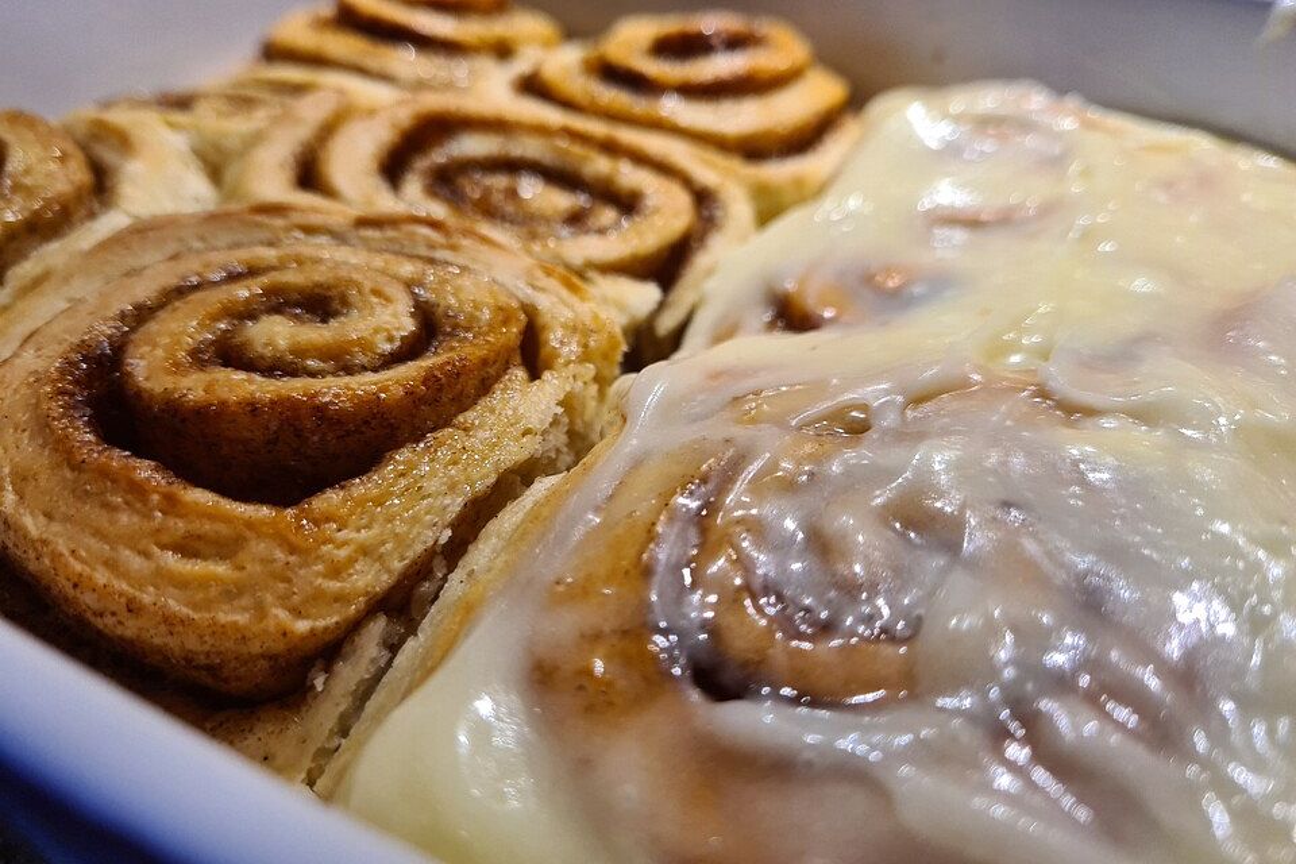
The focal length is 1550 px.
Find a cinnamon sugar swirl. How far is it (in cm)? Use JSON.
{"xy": [714, 96], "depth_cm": 33.4}
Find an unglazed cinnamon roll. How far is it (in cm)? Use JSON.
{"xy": [517, 191], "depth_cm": 29.7}
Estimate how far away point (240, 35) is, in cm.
35.2
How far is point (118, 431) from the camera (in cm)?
22.3
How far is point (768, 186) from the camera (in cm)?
31.0
